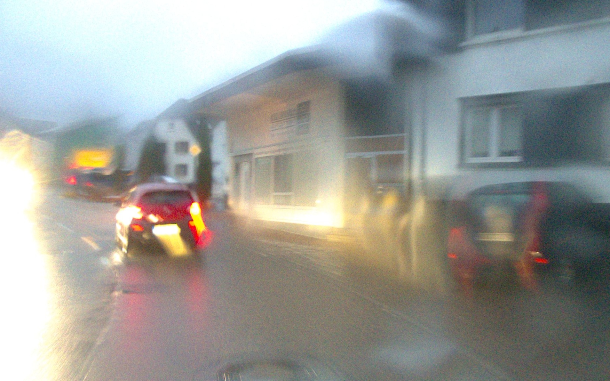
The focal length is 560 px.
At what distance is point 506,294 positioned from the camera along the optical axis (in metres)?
7.71

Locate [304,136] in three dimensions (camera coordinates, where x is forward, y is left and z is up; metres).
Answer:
(18.11, 0.01, 1.67)

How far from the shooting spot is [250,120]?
2202 cm

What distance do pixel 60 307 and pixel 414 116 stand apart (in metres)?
9.07

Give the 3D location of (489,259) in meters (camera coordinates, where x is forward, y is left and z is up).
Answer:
(7.82, -2.58, -0.91)

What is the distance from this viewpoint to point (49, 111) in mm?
43444

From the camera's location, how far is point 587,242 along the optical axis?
26.6ft

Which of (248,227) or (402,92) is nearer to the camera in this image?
(402,92)

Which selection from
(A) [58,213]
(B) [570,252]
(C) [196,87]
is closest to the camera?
(B) [570,252]

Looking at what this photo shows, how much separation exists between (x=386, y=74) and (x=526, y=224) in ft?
25.9

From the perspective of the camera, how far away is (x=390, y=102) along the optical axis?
1487cm

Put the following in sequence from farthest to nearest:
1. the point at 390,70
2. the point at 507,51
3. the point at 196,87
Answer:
the point at 196,87, the point at 390,70, the point at 507,51

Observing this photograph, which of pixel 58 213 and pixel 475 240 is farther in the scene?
pixel 58 213

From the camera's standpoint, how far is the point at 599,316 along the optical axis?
639 cm

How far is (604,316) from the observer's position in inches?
250

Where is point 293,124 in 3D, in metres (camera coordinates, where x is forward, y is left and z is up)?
(18.81, 0.39, 2.09)

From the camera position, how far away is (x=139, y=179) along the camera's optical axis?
1710 inches

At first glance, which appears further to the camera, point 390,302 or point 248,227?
point 248,227

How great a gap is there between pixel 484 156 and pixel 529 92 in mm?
1656

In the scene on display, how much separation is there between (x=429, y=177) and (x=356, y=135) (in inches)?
125

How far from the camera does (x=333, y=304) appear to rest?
769 centimetres

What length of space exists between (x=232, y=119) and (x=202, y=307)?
1671 centimetres

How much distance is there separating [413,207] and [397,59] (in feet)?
11.1
